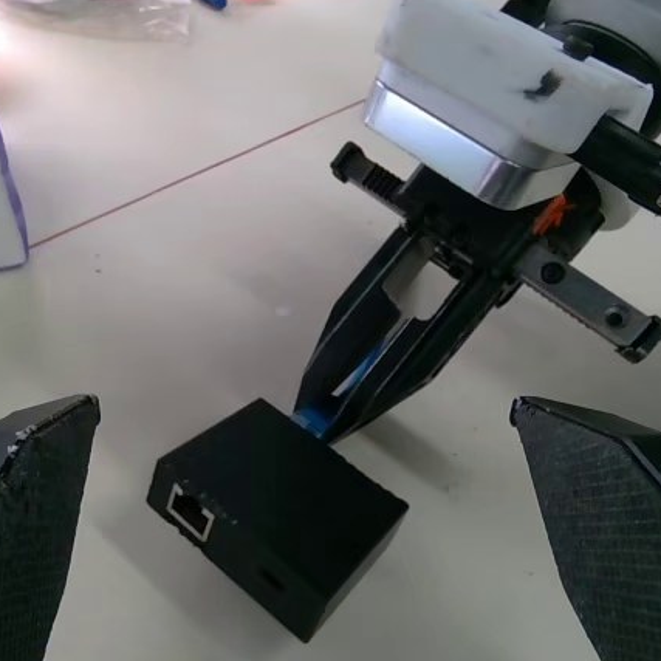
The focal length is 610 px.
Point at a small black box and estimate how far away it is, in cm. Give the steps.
Position in the image: (259, 493)
Edge pixels: (194, 438), (359, 576)
Size in pixels = sqrt((359 - 194)^2 + (576 - 438)^2) = 215 px
True size: about 5.7 cm
Depth = focal length * true size / size in pixels = 610 * 5.7 / 215 = 16.2 cm
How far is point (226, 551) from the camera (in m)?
0.162
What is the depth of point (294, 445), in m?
0.174
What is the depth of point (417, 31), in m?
0.112
